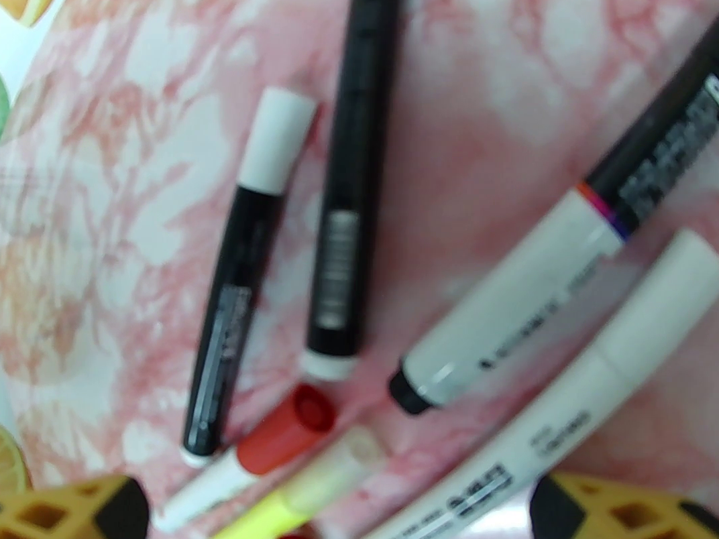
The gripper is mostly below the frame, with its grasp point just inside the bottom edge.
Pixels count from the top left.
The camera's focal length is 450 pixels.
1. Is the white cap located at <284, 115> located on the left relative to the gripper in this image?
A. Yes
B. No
A
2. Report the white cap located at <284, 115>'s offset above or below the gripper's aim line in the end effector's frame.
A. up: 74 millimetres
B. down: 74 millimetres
A
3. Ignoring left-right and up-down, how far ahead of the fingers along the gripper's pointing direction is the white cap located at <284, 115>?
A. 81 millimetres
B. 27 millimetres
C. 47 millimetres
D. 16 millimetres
A
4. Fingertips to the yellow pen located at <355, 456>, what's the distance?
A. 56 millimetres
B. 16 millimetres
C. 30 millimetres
C
